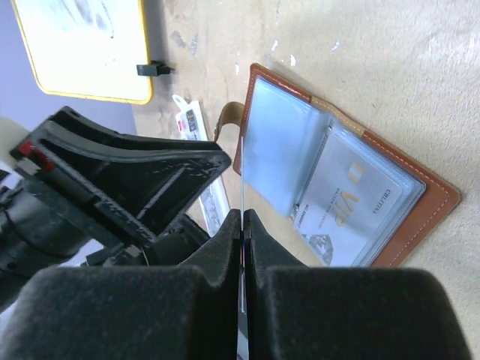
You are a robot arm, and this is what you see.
1. If the gripper slid straight sideways into the pale silvery credit card near (349, 199), which side of the pale silvery credit card near (349, 199), as the camera sees it, would not take the hit, left or right?
Right
2. Seen from the wrist camera, if the arm fetches the pale silvery credit card near (349, 199) and brings it back to the gripper's starting point, is the trip back a move to the left?
Yes
